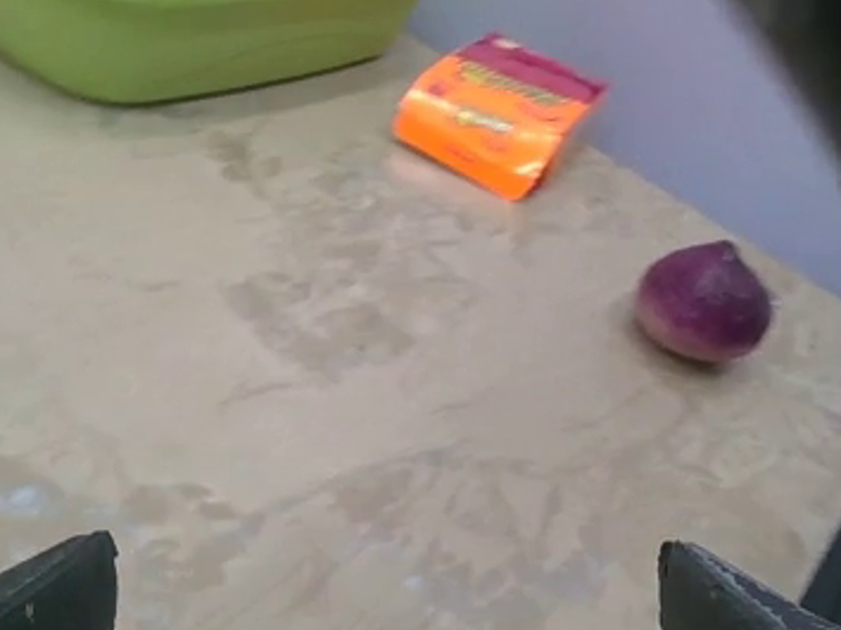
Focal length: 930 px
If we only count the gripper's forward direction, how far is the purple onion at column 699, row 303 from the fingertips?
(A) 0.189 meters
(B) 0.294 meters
(B) 0.294 meters
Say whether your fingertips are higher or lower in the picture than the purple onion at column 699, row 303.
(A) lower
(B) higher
(A) lower
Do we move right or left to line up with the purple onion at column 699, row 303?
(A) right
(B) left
(A) right
